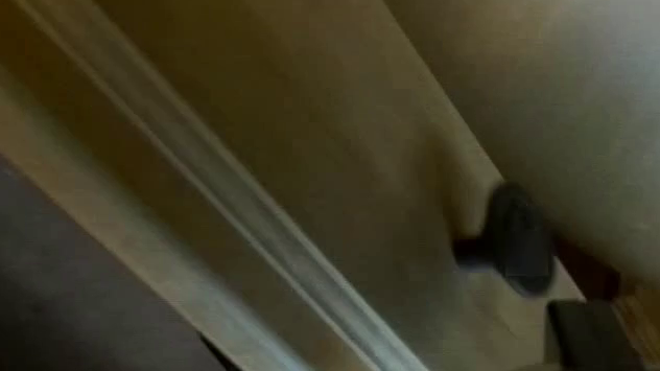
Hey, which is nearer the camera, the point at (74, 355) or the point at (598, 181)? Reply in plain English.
The point at (74, 355), it seems.

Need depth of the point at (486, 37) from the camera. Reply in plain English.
Estimated at 42.7 centimeters.

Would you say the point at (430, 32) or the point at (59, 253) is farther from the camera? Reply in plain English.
My answer is the point at (430, 32).

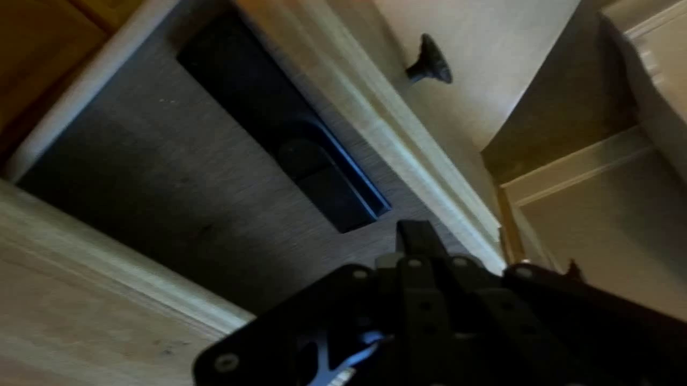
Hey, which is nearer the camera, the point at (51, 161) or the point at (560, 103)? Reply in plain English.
The point at (51, 161), it seems.

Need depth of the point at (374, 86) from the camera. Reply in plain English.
Estimated at 16.7 centimeters.

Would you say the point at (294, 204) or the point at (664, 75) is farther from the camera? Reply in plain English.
My answer is the point at (664, 75).

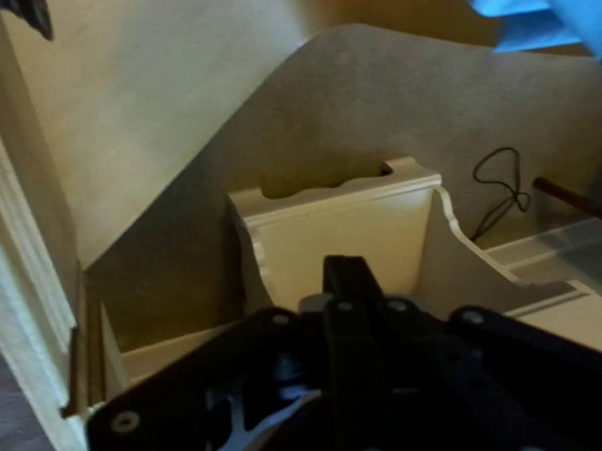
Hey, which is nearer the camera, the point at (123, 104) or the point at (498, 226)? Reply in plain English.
The point at (123, 104), it seems.

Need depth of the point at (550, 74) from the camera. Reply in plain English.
Estimated at 120.6 centimeters.

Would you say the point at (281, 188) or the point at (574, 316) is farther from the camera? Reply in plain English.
My answer is the point at (281, 188).

